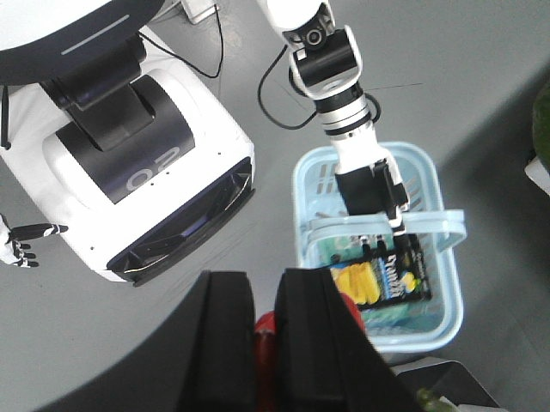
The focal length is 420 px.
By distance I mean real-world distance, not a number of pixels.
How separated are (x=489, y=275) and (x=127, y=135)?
3.272ft

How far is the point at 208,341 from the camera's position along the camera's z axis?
88 mm

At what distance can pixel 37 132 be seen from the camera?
88.5 cm

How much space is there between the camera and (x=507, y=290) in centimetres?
115.2

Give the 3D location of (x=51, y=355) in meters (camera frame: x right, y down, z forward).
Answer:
(-0.508, 0.403, 1.041)

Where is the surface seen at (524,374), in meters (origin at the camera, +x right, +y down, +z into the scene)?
(0.668, 0.473, 1.090)

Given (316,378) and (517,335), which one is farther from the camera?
(517,335)

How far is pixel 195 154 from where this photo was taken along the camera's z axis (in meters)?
0.901

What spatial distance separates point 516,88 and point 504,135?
17.1 centimetres

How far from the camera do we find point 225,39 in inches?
52.69

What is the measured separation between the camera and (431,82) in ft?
4.377

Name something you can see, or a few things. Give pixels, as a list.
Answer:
- light blue basket [447,296]

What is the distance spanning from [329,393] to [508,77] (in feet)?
5.035

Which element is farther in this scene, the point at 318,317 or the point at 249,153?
the point at 249,153

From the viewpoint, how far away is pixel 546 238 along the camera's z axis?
1.198 metres

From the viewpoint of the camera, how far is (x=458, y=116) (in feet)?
4.270

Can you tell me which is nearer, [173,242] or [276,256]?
[173,242]

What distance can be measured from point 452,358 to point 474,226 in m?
0.362
